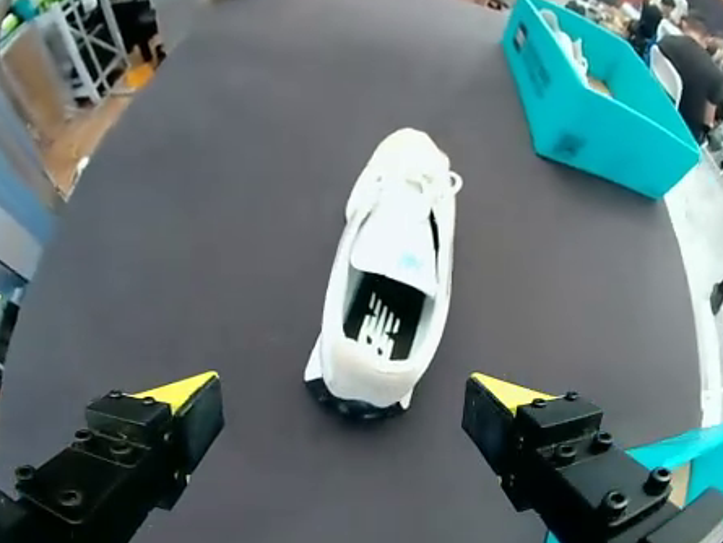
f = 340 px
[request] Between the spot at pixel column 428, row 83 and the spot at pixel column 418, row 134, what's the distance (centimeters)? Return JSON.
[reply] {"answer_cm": 21.0}
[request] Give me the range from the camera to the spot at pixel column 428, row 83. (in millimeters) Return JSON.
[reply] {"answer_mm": 474}
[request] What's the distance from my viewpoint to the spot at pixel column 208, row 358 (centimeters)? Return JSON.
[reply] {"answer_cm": 28.7}
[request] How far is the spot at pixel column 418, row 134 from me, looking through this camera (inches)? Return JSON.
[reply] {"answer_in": 13.2}
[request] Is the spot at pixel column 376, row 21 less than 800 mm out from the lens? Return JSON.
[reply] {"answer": true}
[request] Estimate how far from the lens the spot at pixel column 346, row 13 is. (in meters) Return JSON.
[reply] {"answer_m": 0.560}
